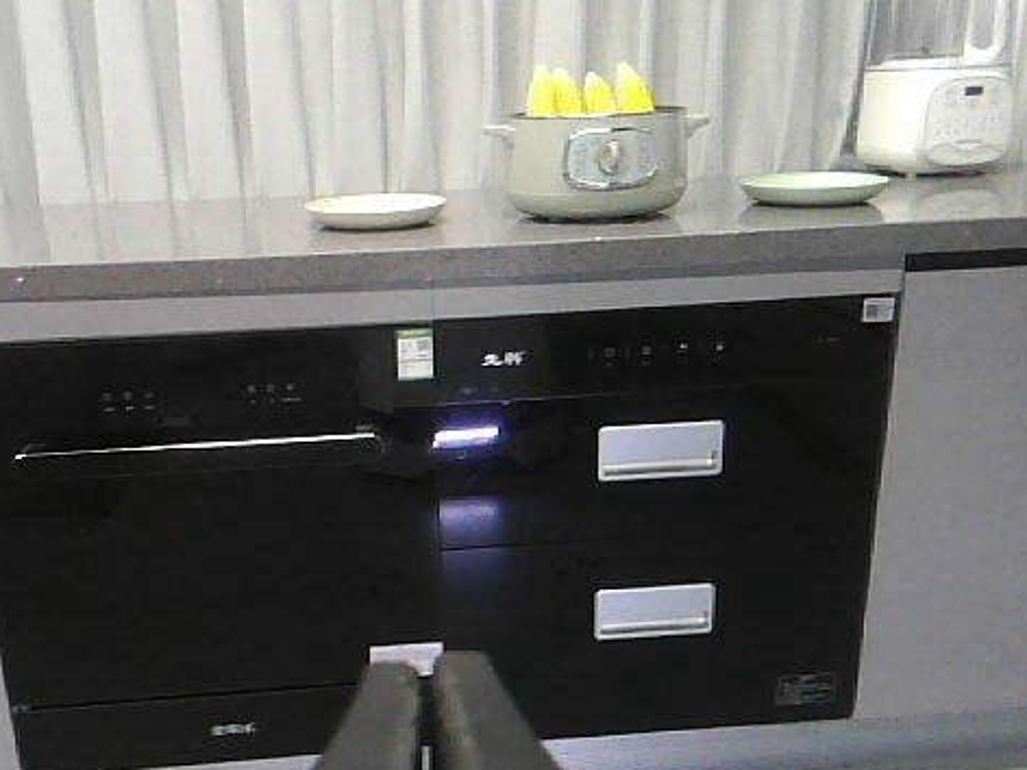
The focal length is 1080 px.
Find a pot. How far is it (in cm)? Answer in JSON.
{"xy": [588, 166], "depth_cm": 136.6}
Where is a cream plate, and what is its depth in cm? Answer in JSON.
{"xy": [366, 209], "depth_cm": 154.0}
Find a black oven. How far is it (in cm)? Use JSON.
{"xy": [616, 503], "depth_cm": 143.7}
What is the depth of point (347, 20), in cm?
178.5
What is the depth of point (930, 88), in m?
1.68
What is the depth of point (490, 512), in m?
1.42
